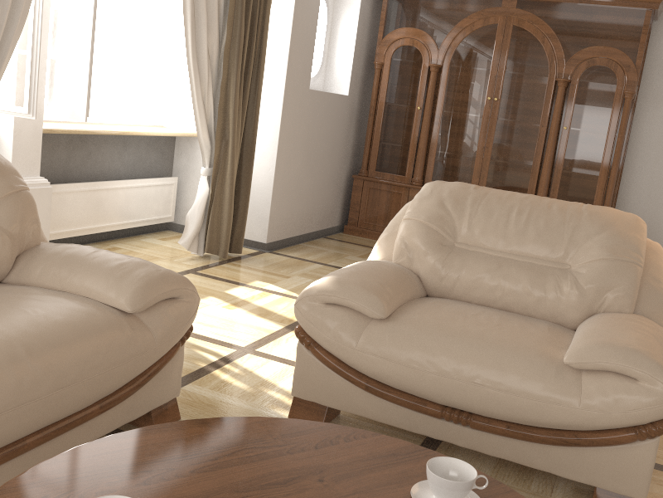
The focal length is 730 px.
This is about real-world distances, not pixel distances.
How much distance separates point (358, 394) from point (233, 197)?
8.59ft

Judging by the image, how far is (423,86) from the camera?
21.0 ft

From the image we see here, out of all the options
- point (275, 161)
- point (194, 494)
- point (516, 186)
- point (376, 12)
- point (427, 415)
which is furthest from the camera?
point (376, 12)

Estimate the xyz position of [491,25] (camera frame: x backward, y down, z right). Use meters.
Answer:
(-6.10, -1.87, 1.34)

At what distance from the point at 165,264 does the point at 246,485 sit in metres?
3.44

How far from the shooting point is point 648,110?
6209 mm

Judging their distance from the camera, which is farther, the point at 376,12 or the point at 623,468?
the point at 376,12

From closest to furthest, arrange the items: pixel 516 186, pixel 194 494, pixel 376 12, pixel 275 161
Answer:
pixel 194 494 < pixel 275 161 < pixel 516 186 < pixel 376 12

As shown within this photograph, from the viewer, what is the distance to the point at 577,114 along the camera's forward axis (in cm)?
592

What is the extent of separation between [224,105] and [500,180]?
2578 millimetres

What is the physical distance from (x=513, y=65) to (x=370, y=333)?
419 centimetres

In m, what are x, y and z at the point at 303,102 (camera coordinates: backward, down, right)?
(-5.68, -1.13, -0.21)

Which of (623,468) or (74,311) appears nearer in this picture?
(74,311)

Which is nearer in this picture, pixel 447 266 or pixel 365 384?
pixel 365 384

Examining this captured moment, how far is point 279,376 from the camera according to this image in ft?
10.3

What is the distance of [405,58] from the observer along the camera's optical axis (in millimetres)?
6437

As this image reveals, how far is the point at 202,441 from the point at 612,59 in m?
5.19

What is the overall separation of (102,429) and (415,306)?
3.77 ft

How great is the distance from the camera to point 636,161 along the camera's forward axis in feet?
20.7

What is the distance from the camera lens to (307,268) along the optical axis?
520 centimetres

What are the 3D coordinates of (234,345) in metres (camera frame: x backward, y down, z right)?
(-3.44, 0.45, -0.45)

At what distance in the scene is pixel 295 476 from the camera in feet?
5.06

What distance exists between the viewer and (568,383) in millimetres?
2310
